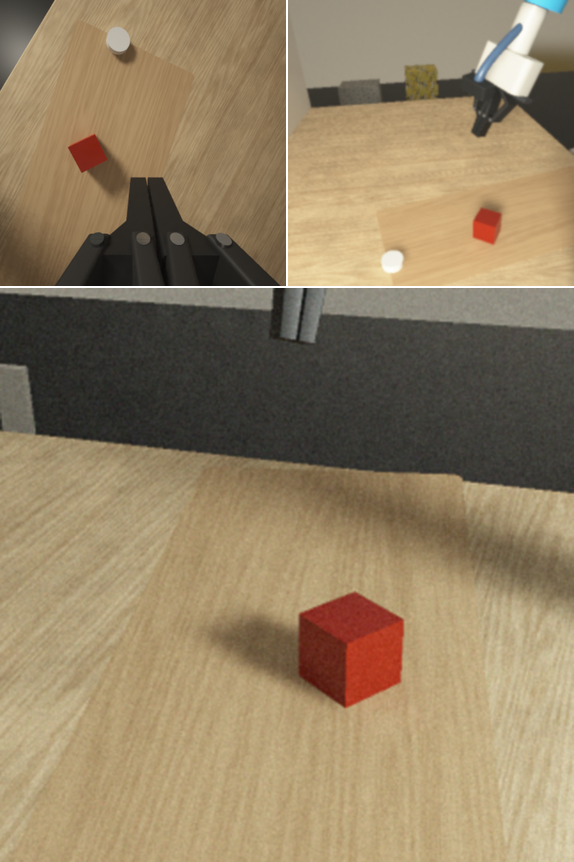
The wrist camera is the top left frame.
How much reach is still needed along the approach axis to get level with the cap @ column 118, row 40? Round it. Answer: About 0.24 metres
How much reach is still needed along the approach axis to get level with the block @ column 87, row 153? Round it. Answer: About 0.15 metres
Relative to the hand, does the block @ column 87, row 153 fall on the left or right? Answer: Left
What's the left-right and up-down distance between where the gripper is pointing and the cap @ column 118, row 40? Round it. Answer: Left 0.03 metres and up 0.13 metres
